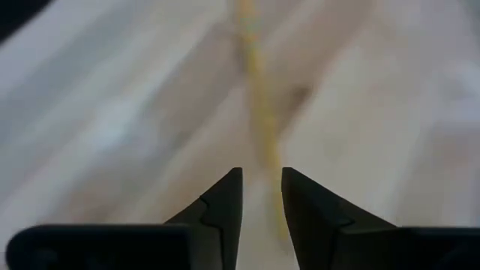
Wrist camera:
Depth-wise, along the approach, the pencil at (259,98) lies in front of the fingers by 0.063 metres.
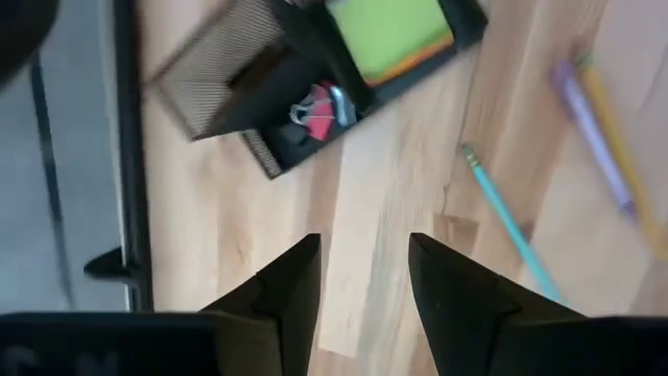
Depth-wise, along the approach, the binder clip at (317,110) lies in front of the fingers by 0.208 metres.
